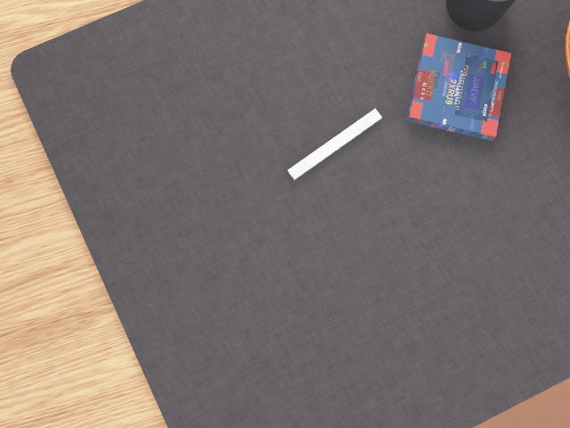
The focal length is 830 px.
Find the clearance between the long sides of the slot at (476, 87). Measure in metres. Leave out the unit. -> 0.024
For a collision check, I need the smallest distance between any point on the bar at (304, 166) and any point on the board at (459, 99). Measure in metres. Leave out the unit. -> 0.019
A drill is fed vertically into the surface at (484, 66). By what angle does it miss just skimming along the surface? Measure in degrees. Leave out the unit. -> 89
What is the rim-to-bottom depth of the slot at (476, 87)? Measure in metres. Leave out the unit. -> 0.005
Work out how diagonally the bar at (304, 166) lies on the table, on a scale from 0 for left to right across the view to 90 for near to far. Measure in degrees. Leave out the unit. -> 36
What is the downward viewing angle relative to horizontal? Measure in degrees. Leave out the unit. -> 79
